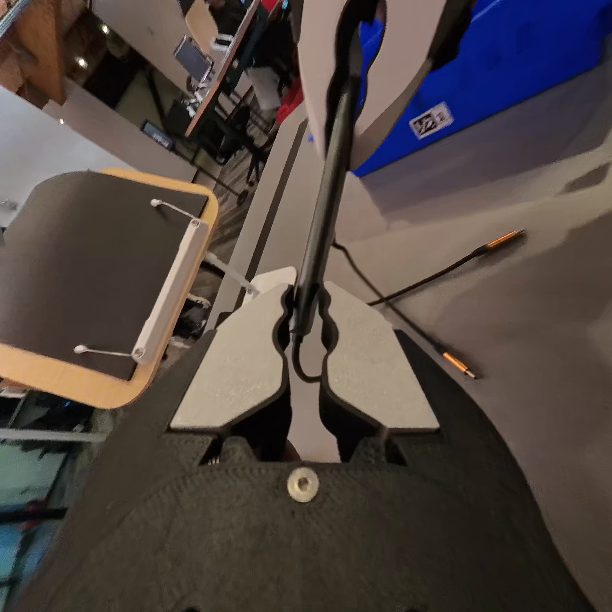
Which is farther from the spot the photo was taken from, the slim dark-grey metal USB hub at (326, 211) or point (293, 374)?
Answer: That's point (293, 374).
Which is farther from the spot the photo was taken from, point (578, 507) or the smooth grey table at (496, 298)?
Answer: That's the smooth grey table at (496, 298).
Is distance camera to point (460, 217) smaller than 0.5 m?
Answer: yes
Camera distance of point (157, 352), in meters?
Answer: Maybe 0.336 m.
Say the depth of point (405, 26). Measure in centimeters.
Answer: 11.0 cm or so.
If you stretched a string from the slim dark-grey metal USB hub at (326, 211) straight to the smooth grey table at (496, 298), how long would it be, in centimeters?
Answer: Estimated: 17.8 cm.
